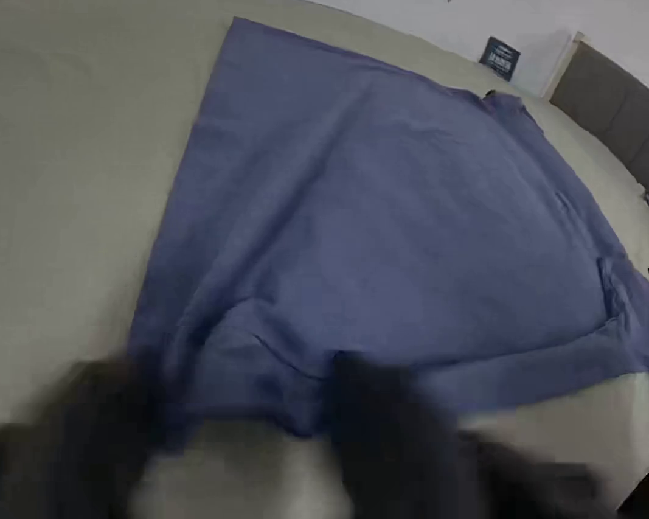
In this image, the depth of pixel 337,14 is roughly 757 millimeters.
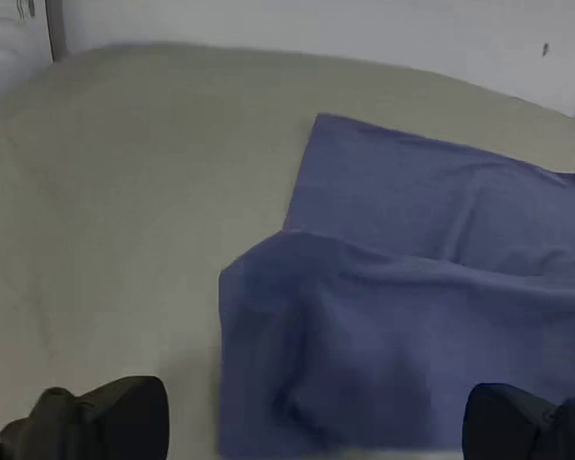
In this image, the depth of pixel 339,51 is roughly 862 millimeters.
